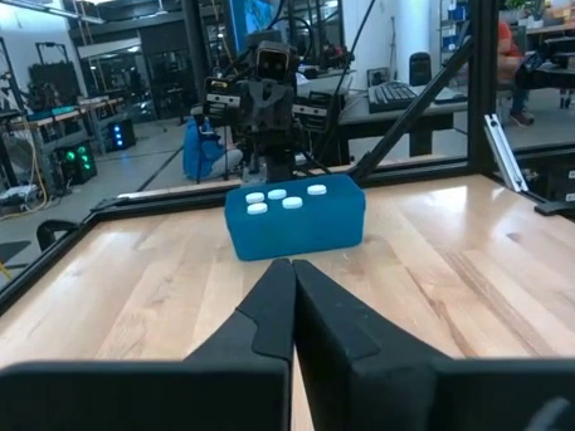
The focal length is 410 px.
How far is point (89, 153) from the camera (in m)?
4.876
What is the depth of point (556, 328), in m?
0.336
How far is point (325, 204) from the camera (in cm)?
51.7
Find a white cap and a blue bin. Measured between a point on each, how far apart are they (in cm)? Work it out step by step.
White cap: pixel (293, 202), depth ≈ 54.2 cm
Blue bin: pixel (318, 228), depth ≈ 52.2 cm
Gap across the image ≈ 4.4 cm
Depth gap = 54.2 - 52.2 = 2.0 cm
Total distance = √(gap across the image² + depth gap²) = √(4.4² + 2.0²) = 4.8 cm
